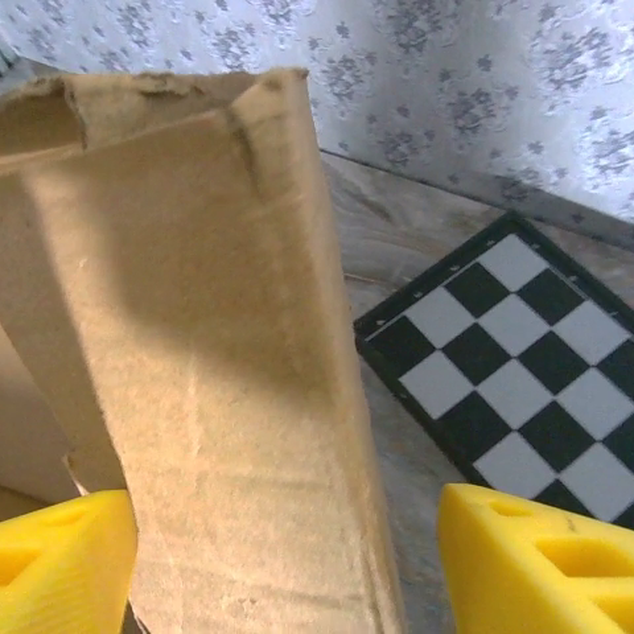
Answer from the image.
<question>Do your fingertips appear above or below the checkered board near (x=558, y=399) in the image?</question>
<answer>below</answer>
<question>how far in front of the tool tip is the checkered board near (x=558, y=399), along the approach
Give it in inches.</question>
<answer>9.6</answer>
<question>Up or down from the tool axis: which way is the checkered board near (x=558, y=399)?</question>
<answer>down</answer>
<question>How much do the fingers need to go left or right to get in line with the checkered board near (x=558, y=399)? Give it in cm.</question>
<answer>20.2 right</answer>
